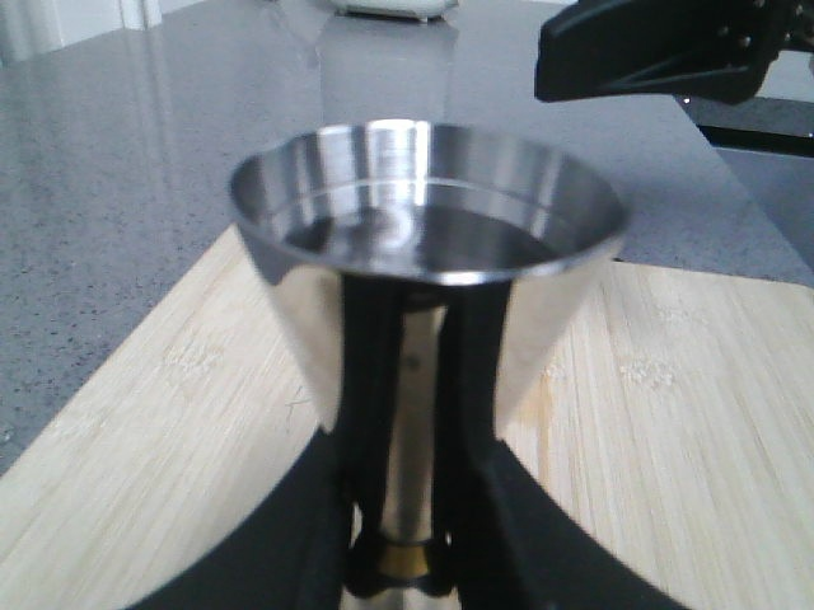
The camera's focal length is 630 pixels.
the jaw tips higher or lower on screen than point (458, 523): higher
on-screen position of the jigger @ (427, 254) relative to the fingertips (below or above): above
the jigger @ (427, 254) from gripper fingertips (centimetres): 4.3
